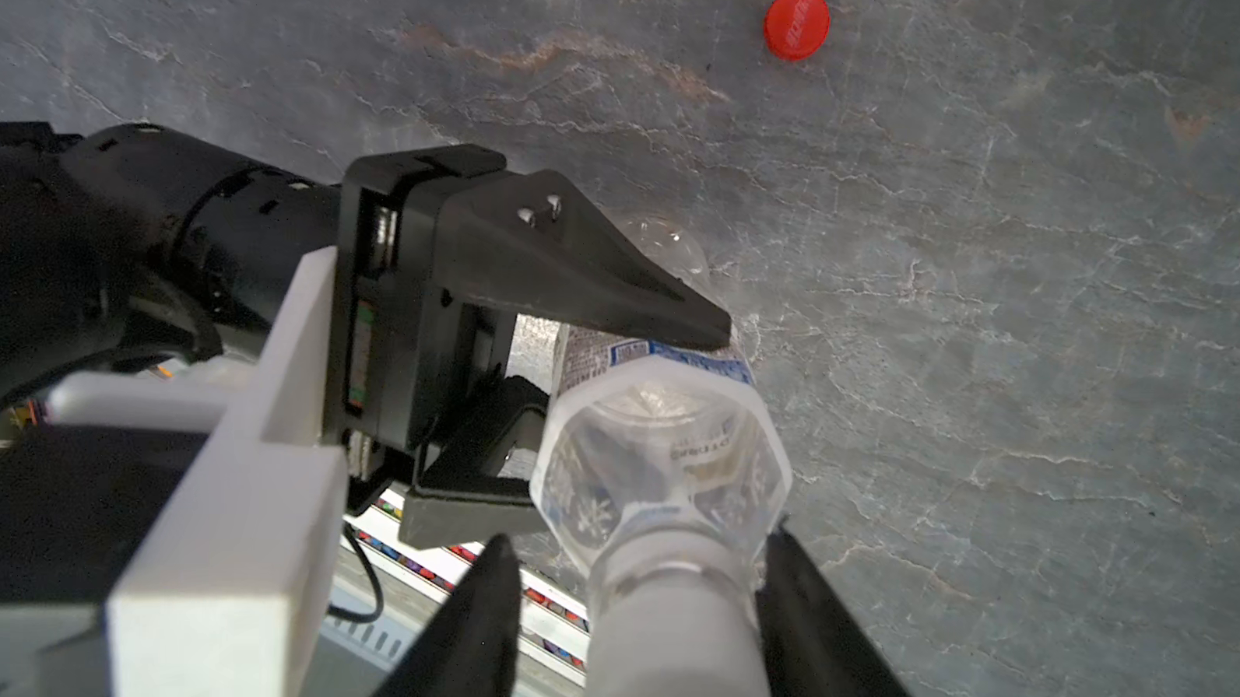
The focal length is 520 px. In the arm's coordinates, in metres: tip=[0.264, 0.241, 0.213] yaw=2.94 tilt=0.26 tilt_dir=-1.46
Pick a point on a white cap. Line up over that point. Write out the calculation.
White cap: pixel (671, 664)
Going straight down, the gripper lands at: (640, 569)
Gap right in the image ≈ 0.006 m
Gap up in the image ≈ 0.004 m
Image right, in the arm's axes = (cos(yaw), sin(yaw)) = (cos(2.94), sin(2.94)) = (-0.980, 0.200)
Image up, in the arm's axes = (-sin(yaw), cos(yaw)) = (-0.200, -0.980)
Move = gap right * image right + gap up * image up = 0.006 * (-0.980, 0.200) + 0.004 * (-0.200, -0.980) = (-0.007, -0.003) m
New position = tip + move = (0.264, 0.241) + (-0.007, -0.003) = (0.257, 0.238) m
Length of the move = sqrt((-0.007)^2 + (-0.003)^2) = 0.008 m
Lined up before the move (within 0.02 m)? 0.008 < 0.02, so yes
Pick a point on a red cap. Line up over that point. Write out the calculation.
Red cap: pixel (798, 22)
Going straight down, the gripper lands at: (640, 569)
Gap right in the image ≈ 0.058 m
Gap up in the image ≈ 0.122 m
Image right, in the arm's axes = (cos(yaw), sin(yaw)) = (cos(2.94), sin(2.94)) = (-0.980, 0.200)
Image up, in the arm's axes = (-sin(yaw), cos(yaw)) = (-0.200, -0.980)
Move = gap right * image right + gap up * image up = 0.058 * (-0.980, 0.200) + 0.122 * (-0.200, -0.980) = (-0.081, -0.108) m
New position = tip + move = (0.264, 0.241) + (-0.081, -0.108) = (0.183, 0.133) m
Length of the move = sqrt((-0.081)^2 + (-0.108)^2) = 0.135 m
Lined up before the move (within 0.02 m)? 0.135 >= 0.02, so no
